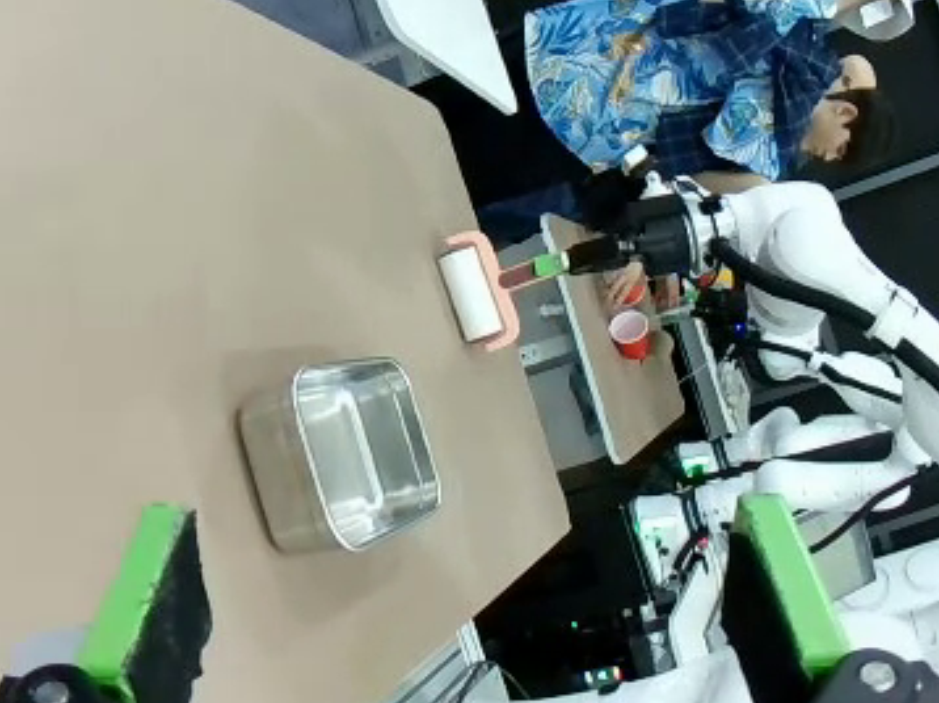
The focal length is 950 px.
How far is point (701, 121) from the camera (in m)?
1.952
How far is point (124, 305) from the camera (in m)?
0.552
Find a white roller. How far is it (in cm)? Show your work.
Location: (460, 268)
Edge pixels: (454, 250), (486, 336)
Apparent size = √((486 − 454)² + (336 − 250)²) = 92 px
Actual size ≈ 10.2 cm
Depth = focal length × actual size / apparent size = 950 × 10.2 / 92 = 105.3 cm
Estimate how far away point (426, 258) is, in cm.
103.1
